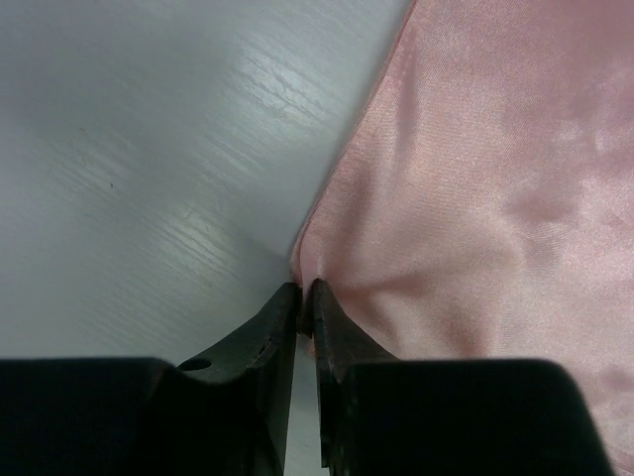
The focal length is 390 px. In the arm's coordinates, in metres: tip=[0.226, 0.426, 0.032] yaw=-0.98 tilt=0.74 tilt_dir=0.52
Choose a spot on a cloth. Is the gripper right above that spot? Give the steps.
Cloth: at (468, 232)
Where the gripper would land: (305, 291)
Offset right in the picture ≈ 0.061 m
Offset up in the picture ≈ 0.021 m
Picture right, in the arm's axes = (cos(yaw), sin(yaw)) = (cos(-0.98), sin(-0.98)) = (0.557, -0.830)
Picture up, in the arm's axes = (-sin(yaw), cos(yaw)) = (0.830, 0.557)
Move = offset right * picture right + offset up * picture up = 0.061 * (0.557, -0.830) + 0.021 * (0.830, 0.557) = (0.051, -0.039) m
Goal = tip + move = (0.226, 0.426) + (0.051, -0.039) = (0.277, 0.387) m
Length of the move = sqrt(0.051^2 + (-0.039)^2) = 0.064 m
Lined up (within 0.02 m)? 0.064 >= 0.02, so no
